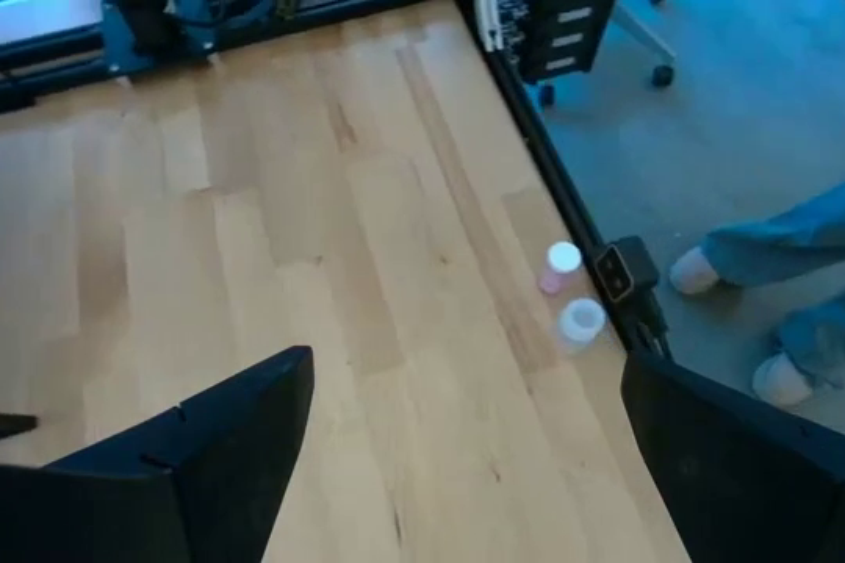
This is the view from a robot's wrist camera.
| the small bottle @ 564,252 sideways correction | 10cm to the right. |
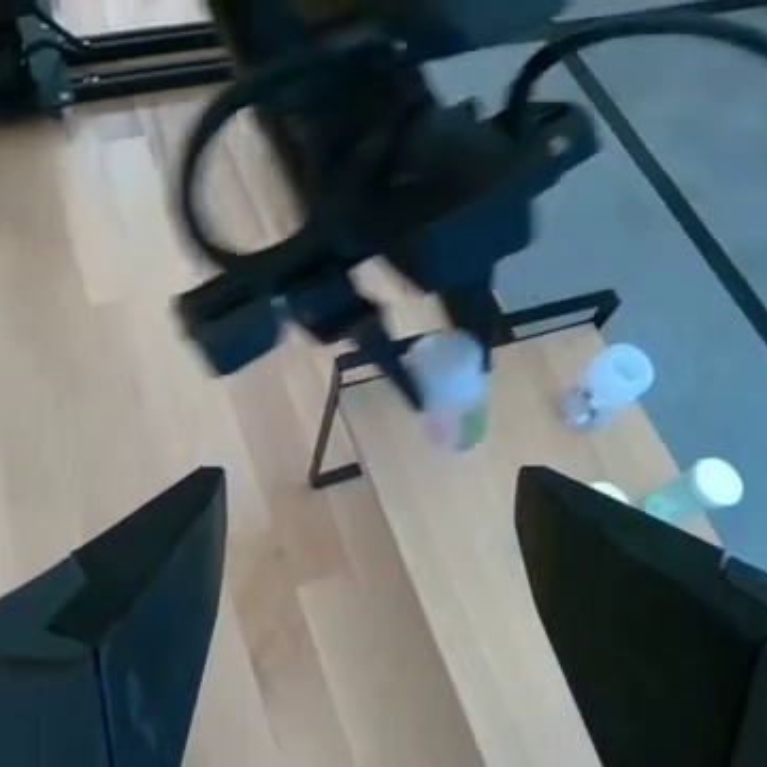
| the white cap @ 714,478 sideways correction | 21cm to the right. |
